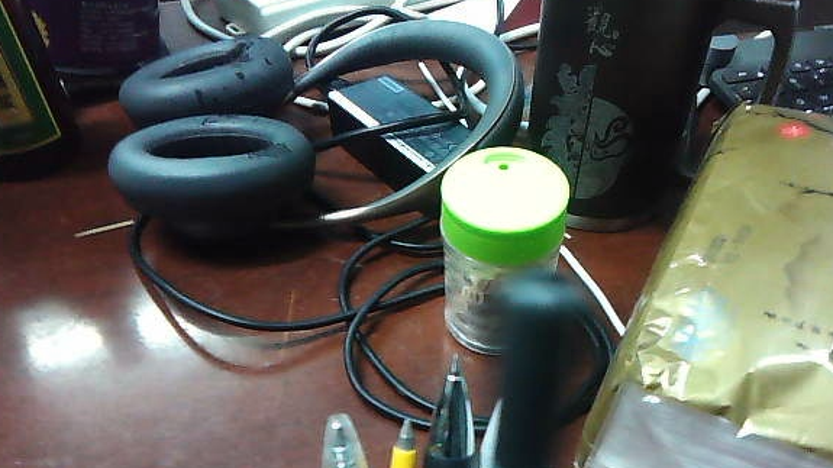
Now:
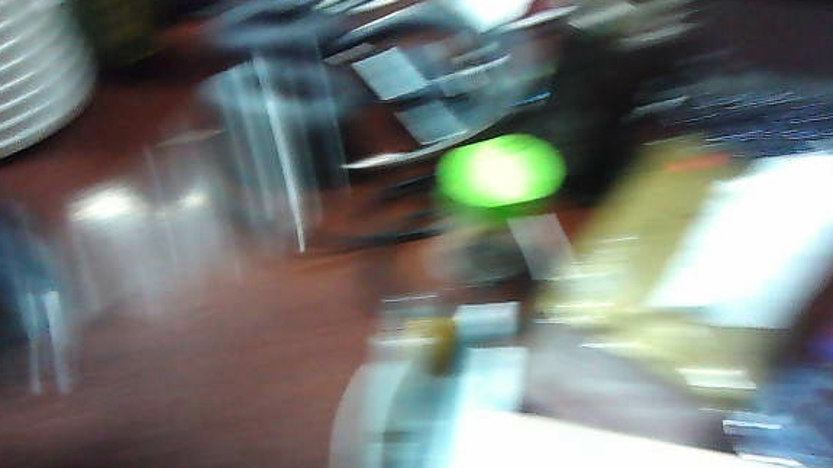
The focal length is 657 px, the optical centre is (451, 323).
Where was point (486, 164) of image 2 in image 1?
[503, 174]
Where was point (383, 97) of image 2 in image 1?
[367, 129]
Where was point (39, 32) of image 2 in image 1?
out of view
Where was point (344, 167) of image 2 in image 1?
[325, 222]
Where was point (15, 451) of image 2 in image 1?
out of view
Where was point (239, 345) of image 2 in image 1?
out of view
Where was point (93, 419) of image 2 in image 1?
out of view
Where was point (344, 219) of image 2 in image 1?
[328, 289]
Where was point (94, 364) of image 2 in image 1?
out of view
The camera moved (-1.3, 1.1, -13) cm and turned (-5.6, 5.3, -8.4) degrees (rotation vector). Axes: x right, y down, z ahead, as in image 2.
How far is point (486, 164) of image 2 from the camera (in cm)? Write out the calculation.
Match in image 1: (503, 174)
Lens distortion: small
With the camera's turn undone = (503, 174) rotated by (5.6, -5.3, 8.4) degrees = (469, 111)
Shift in y = 111 - 164 = -53 px
Pixels from centre = 111 - 323 = -212 px
Depth = (focal length × move down - pixels from centre × move ahead) / shift = (657 × 1.1 - (-212) × (-13)) / (-53) = (722.7 - 2756) / (-53) = -2033.3 / (-53) = 38.4 cm
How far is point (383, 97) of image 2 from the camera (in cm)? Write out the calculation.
Match in image 1: (367, 129)
Lens distortion: small
With the camera's turn undone = (367, 129) rotated by (5.6, -5.3, 8.4) degrees = (336, 38)
Shift in y = 38 - 97 = -59 px
Pixels from centre = 38 - 323 = -285 px
Depth = (focal length × move down - pixels from centre × move ahead) / shift = (657 × 1.1 - (-285) × (-13)) / (-59) = (722.7 - 3705) / (-59) = -2982.3 / (-59) = 50.5 cm
